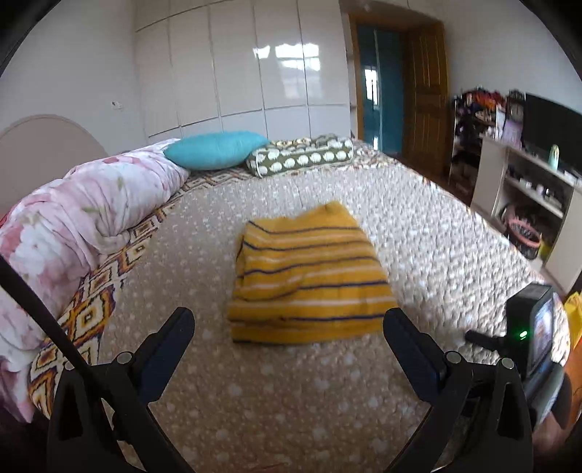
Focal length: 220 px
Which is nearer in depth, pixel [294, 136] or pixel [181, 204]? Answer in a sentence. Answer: Pixel [181, 204] is the nearer one.
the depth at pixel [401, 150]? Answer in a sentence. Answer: It's about 298.8 cm away.
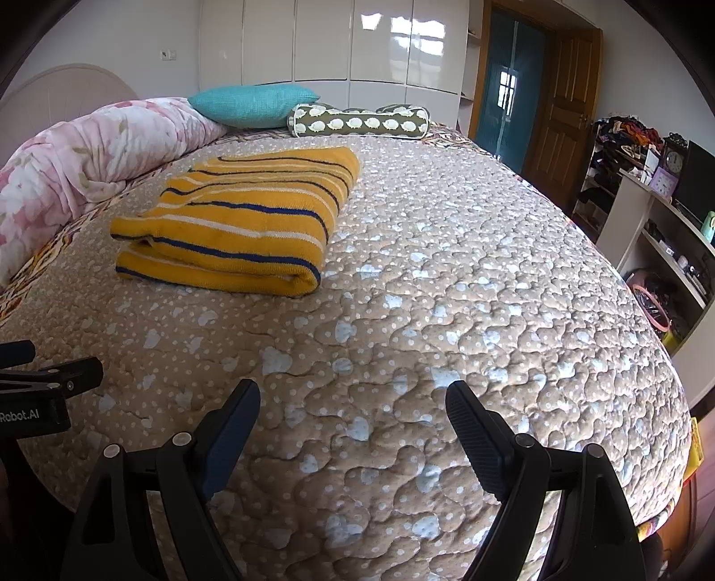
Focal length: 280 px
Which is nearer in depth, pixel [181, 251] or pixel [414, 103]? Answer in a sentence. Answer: Pixel [181, 251] is the nearer one.
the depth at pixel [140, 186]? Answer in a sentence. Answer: It's about 42.9 cm away.
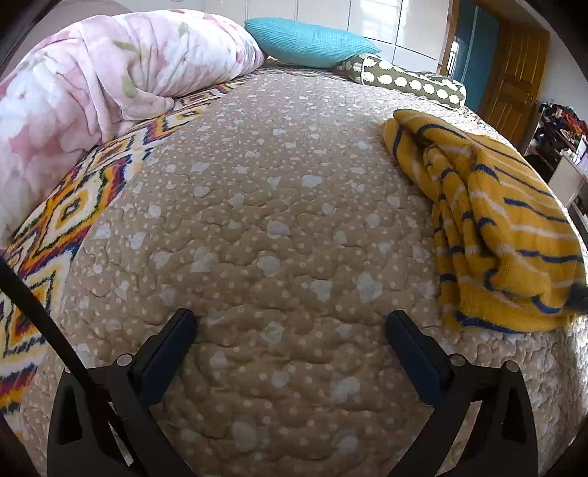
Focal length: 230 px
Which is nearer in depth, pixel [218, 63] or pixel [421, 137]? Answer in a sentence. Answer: Pixel [421, 137] is the nearer one.
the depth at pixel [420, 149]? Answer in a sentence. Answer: It's about 17.5 cm away.
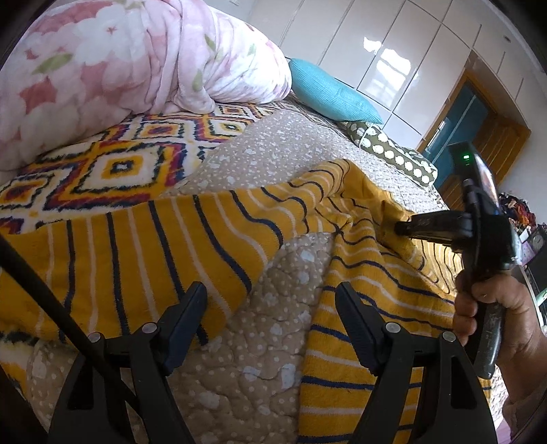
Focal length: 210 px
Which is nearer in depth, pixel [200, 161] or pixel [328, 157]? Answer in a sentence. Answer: Pixel [200, 161] is the nearer one.
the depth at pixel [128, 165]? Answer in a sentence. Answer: It's about 19.8 cm away.
